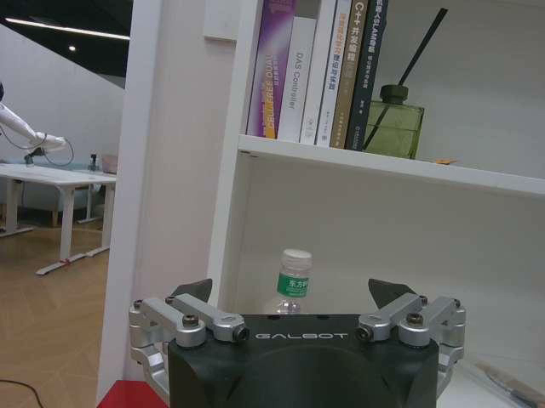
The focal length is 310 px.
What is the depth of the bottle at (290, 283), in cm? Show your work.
Actual size ≈ 3.9 cm
Edges: (278, 280), (307, 288)
Size in pixels = sqrt((307 - 278)^2 + (288 - 280)^2) = 30 px
Distance from the camera = focal length * actual size / size in pixels = 310 * 3.9 / 30 = 40.3 cm
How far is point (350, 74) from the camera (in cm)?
38.6
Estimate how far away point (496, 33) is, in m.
0.531
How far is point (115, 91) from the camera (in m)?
4.450
